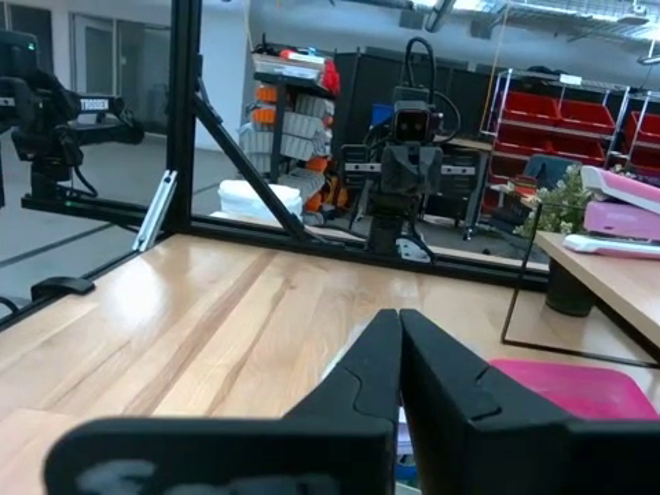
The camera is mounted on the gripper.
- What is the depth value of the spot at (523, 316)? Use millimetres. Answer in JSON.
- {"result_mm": 630}
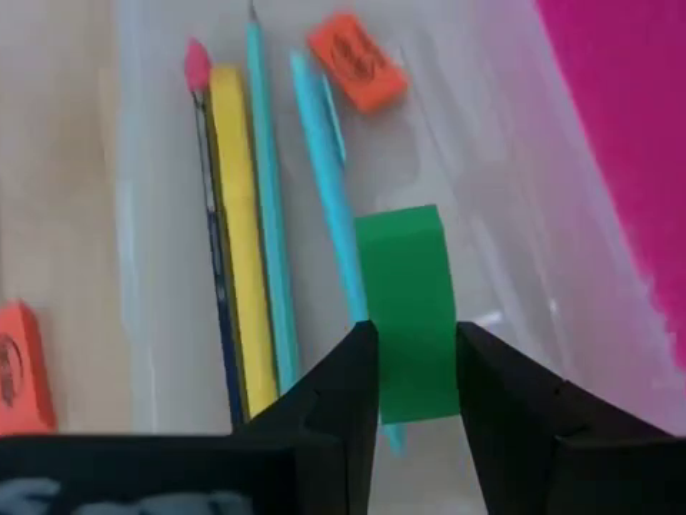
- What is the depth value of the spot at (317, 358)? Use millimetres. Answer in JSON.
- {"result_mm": 155}
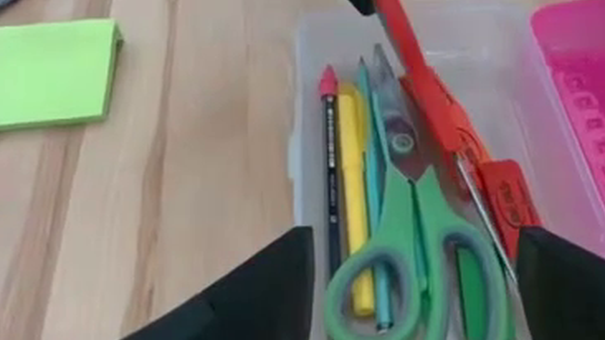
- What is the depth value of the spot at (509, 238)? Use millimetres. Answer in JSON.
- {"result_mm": 236}
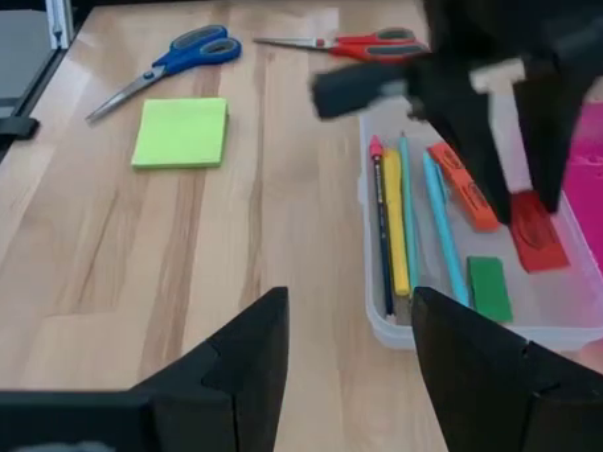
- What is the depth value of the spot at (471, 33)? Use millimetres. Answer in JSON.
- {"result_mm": 190}
